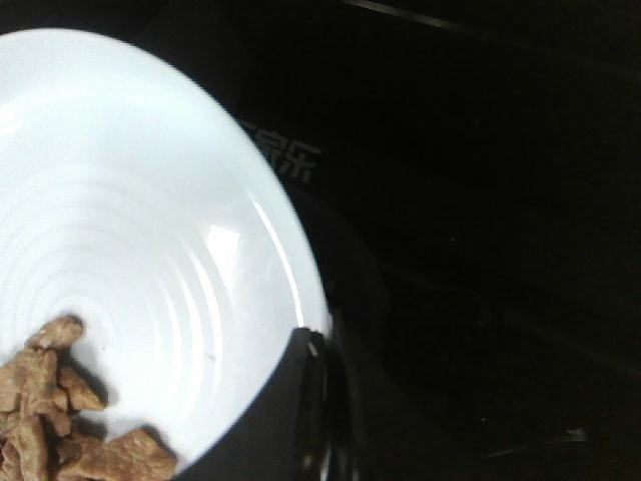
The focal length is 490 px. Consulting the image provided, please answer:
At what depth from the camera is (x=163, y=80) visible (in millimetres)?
134

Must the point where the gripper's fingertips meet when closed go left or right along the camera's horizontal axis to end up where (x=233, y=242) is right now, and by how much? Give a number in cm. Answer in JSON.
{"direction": "left", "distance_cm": 2.7}

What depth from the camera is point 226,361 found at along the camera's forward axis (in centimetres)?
14.8

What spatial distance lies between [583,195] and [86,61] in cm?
16.5

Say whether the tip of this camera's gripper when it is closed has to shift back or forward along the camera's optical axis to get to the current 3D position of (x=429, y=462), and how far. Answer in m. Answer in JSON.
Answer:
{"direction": "back", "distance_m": 0.053}

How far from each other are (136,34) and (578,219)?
20.3cm

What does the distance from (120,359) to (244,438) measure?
0.107 m

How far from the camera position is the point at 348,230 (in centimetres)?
19.1

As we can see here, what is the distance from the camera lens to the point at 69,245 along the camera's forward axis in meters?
0.165

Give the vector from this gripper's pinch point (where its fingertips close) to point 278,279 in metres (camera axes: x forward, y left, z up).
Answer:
(0.017, 0.013, 0.018)

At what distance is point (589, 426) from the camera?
0.533ft

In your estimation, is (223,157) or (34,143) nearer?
(223,157)

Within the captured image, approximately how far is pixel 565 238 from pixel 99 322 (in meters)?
0.161

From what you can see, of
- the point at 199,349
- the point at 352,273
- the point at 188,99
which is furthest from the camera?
the point at 352,273

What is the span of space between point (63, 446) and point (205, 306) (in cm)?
6.7

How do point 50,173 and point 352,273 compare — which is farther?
point 352,273

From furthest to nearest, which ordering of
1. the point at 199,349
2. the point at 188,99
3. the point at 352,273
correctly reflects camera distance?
the point at 352,273 > the point at 199,349 > the point at 188,99

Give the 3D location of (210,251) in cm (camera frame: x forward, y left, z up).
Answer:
(14.7, 3.2, -0.7)

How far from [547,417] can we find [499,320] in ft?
0.112

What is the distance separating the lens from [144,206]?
156 millimetres

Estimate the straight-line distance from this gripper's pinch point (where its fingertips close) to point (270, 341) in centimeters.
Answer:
2.7

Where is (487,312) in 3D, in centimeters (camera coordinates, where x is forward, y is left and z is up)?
(17.5, -6.0, -2.9)

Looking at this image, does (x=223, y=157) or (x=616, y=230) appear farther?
(x=616, y=230)

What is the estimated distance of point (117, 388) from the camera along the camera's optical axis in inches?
6.42

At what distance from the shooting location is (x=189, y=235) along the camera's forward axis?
0.490 feet

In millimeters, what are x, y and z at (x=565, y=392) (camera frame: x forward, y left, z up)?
(166, -82, -54)

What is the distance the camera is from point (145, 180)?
15.3 cm
